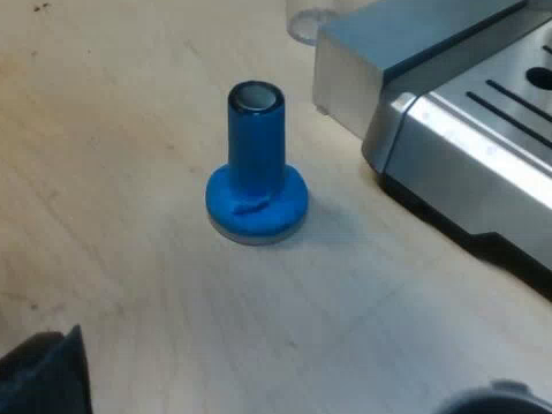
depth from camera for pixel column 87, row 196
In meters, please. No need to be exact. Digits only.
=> 0.36
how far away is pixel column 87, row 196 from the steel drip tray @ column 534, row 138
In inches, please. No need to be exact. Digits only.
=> 8
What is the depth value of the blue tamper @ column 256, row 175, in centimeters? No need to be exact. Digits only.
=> 32
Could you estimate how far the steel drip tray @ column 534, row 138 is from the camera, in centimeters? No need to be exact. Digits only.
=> 31
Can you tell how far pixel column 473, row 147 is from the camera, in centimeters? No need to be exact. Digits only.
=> 31
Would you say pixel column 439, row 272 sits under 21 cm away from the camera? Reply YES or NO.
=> NO.
